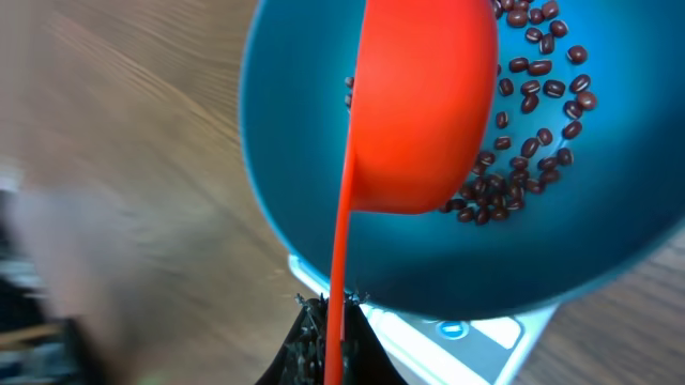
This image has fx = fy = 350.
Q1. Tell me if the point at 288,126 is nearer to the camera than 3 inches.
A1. No.

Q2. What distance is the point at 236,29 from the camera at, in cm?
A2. Depth: 32.4 centimeters.

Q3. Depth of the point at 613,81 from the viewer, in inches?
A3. That's 5.2 inches.

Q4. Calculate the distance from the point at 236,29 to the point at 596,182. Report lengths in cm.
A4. Somewhere around 31.3 centimeters.

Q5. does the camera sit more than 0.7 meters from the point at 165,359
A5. No.

